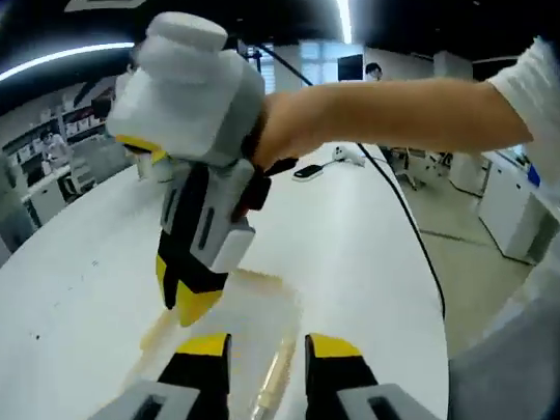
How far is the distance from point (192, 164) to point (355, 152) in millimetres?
707

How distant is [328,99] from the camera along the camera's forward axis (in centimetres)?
13.3

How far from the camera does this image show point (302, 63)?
434.1 centimetres

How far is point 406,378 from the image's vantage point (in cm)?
15.3

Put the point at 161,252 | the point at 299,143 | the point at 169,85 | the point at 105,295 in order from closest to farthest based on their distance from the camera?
the point at 169,85
the point at 299,143
the point at 161,252
the point at 105,295

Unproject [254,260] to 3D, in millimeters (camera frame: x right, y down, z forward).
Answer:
(-39, 78, 332)

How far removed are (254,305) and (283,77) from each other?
540.1 cm

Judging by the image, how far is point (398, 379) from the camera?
155 millimetres

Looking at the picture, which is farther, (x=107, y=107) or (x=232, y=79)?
(x=107, y=107)

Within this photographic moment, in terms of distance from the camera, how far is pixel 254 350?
0.666 ft

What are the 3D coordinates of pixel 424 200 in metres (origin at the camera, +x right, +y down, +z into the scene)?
(1.805, -0.164, 2.306)

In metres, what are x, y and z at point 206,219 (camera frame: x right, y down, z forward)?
(-0.043, 0.005, 0.124)

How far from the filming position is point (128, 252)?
351 millimetres

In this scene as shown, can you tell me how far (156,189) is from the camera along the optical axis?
0.613 m

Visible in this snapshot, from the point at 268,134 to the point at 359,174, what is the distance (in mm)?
586

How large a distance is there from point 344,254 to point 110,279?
410 millimetres

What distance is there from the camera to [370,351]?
19.2cm

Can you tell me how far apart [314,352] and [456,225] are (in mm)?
2613

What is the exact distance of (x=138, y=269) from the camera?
0.313 metres

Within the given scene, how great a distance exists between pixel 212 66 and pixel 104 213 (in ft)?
2.179

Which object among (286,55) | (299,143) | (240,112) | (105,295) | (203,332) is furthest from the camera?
(286,55)

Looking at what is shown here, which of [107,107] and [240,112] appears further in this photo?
[107,107]
